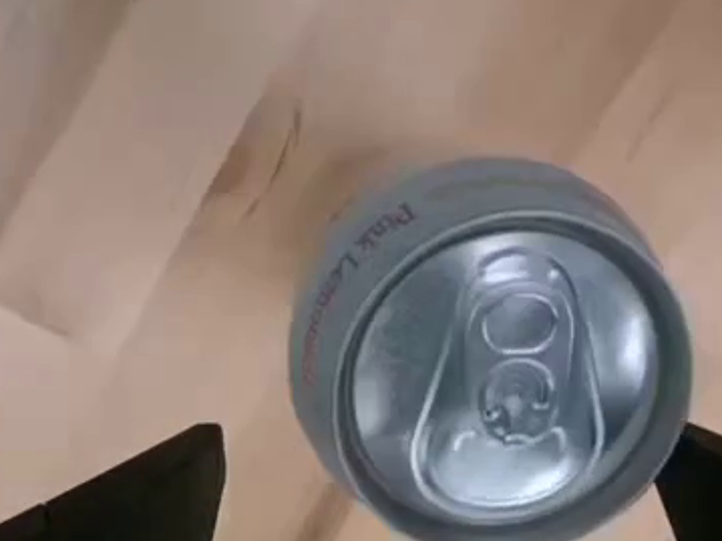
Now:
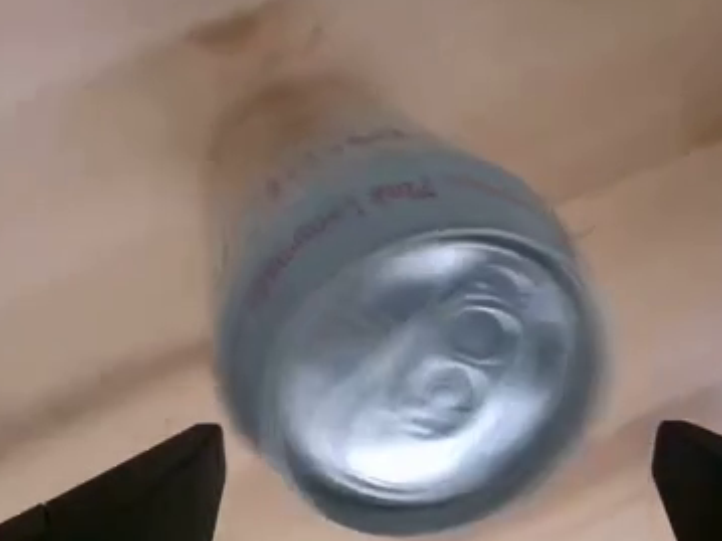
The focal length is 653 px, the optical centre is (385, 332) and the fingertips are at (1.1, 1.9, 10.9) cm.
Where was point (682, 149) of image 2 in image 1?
out of view
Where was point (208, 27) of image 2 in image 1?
[219, 175]
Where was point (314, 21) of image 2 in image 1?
[292, 106]
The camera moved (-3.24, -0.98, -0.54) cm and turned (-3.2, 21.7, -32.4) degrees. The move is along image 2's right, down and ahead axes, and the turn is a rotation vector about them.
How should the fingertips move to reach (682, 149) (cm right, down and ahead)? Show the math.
Match in image 1: out of view, so can't triangulate
Depth by eye ~ 23.2 cm
Right of the camera = (x - centre x) * depth / focal length = (682 - 385) * 23.2 / 653 = 10.6 cm
Down from the camera = (y - centre y) * depth / focal length = (149 - 332) * 23.2 / 653 = -6.5 cm
From the fingertips = (right, down, depth) - fingertips = (10.6, -6.5, 23.2) - (1.1, 1.9, 10.9) = (9.5, -8.4, 12.3) cm
Would the fingertips close on that exact spot? no
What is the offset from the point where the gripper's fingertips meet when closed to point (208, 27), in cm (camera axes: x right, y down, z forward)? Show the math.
Match in image 1: (219, 175)
Lens distortion: small
Without the rotation = (219, 175) rotated by (3.2, -21.7, 32.4) degrees = (74, -43)
Disparity in x = 74 - 208 = -134 px
Pixels from centre = 74 - 385 = -311 px
Depth = (focal length * move right - pixels from centre * move ahead) / disparity = (653 * (-3.24) - (-311) * (-0.54)) / (-134) = (-2115.72 - 167.94) / (-134) = -2283.66 / (-134) = 17.0 cm
Right of the camera = (x - centre x) * depth / focal length = (208 - 385) * 17.0 / 653 = -4.6 cm
Down from the camera = (y - centre y) * depth / focal length = (27 - 332) * 17.0 / 653 = -7.9 cm
From the fingertips = (right, down, depth) - fingertips = (-4.6, -7.9, 17.0) - (1.1, 1.9, 10.9) = (-5.7, -9.8, 6.1) cm
Would the fingertips close on that exact spot? no
